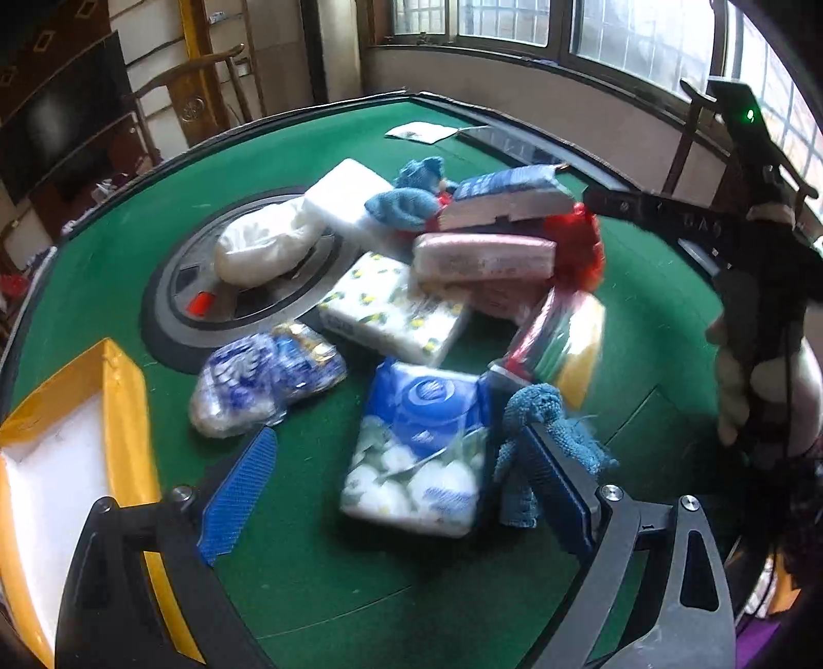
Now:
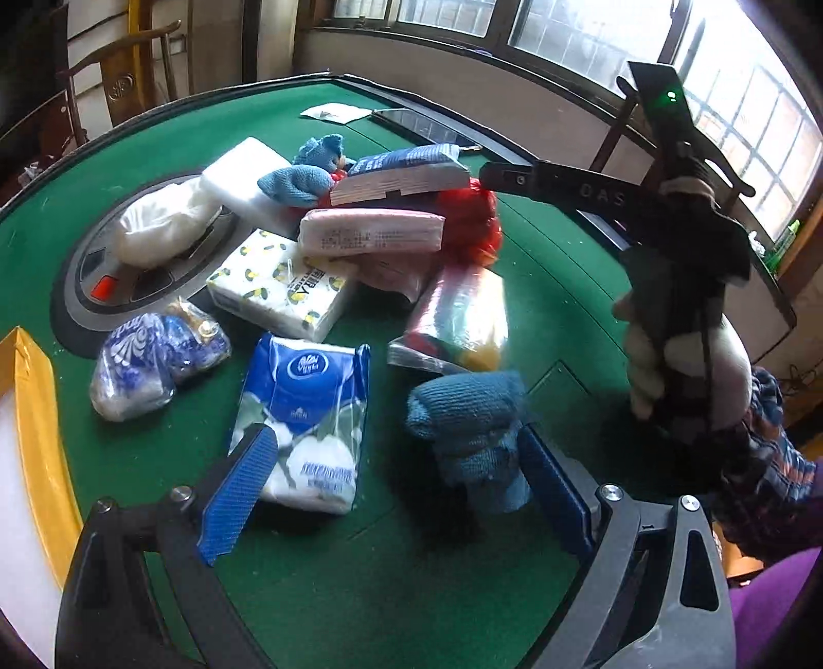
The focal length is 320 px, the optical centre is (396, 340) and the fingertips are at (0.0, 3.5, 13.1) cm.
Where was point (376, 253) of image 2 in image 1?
[491, 280]
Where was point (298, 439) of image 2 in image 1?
[421, 463]
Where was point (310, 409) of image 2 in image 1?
[435, 434]
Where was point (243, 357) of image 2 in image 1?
[358, 381]
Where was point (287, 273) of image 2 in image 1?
[404, 298]
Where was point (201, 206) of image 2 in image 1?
[306, 227]
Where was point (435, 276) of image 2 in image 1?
[540, 302]
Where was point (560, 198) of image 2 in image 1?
[663, 226]
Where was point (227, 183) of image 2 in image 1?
[332, 206]
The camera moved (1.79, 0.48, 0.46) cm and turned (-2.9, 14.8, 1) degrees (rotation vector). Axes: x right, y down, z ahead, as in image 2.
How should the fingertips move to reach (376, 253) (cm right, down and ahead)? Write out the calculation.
Match in image 1: (491, 280)
Lens distortion: too large to triangulate
Depth by eye ≈ 16.9 cm
Right of the camera = (x − centre x) × depth / focal length = (376 − 396) × 16.9 / 320 = -1.1 cm
Down from the camera = (y − centre y) × depth / focal length = (253 − 340) × 16.9 / 320 = -4.6 cm
From the fingertips = (right, down, depth) − fingertips = (-1.1, -4.6, 16.9) − (0.0, 3.5, 13.1) = (-1.1, -8.1, 3.8) cm
Between the fingers? no
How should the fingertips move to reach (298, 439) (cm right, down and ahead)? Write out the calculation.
Match in image 1: (421, 463)
Lens distortion: too large to triangulate
Depth by eye ≈ 11.5 cm
Right of the camera ≈ -3.8 cm
Down from the camera ≈ 3.8 cm
From the fingertips = (right, down, depth) − fingertips = (-3.8, 3.8, 11.5) − (0.0, 3.5, 13.1) = (-3.8, 0.3, -1.6) cm
Between the fingers? maybe
